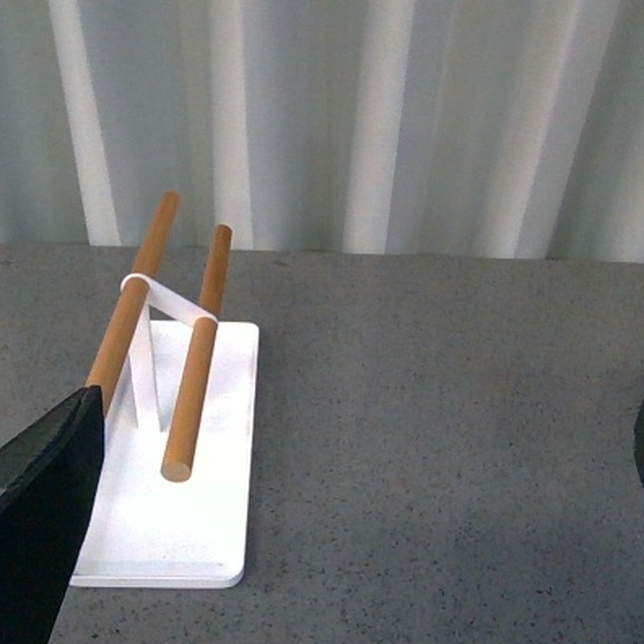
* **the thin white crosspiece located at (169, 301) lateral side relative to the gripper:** Left
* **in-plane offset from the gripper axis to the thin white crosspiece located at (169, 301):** Left 3.6 in, then down 5.7 in
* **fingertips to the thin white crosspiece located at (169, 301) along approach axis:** 10.3 in
